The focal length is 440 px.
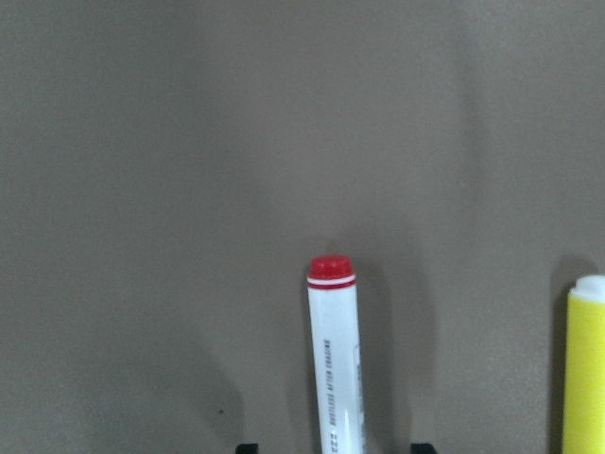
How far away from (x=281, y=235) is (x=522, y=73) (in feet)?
0.28

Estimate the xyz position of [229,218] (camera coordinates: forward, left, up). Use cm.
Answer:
(14.2, 2.4, 0.3)

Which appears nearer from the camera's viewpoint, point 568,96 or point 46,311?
point 568,96

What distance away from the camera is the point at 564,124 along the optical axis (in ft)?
0.42

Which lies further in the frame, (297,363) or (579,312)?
(297,363)

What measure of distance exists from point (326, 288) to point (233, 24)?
8.4 cm

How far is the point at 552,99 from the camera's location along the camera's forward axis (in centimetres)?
12.6

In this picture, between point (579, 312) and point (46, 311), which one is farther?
point (46, 311)

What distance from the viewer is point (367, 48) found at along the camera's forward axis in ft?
0.42

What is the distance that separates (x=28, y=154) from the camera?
145 millimetres

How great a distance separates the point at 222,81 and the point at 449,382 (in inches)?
4.71

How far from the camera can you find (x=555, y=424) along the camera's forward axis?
0.462ft

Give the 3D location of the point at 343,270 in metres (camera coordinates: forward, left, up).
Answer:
(0.130, -0.012, -0.013)

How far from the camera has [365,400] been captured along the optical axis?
0.482 ft

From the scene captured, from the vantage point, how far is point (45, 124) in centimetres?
14.3

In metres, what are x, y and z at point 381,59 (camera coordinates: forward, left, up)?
(0.129, -0.023, 0.050)

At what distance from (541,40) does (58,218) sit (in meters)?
0.16

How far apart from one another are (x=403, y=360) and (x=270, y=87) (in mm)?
97

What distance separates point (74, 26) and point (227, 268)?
90mm

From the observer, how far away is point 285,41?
131 millimetres

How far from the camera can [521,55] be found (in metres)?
0.12
